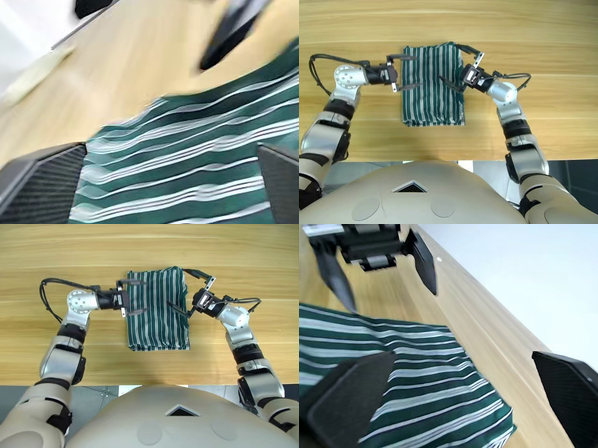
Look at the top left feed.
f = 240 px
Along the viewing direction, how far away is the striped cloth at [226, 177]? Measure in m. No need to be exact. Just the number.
0.16

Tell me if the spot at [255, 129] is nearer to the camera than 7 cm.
No.

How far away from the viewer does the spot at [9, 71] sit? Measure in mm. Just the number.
823

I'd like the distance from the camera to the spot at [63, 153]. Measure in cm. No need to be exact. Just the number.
8

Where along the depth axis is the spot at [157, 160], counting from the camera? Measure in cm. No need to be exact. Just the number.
21

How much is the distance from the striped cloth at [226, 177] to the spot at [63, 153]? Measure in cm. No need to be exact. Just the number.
12

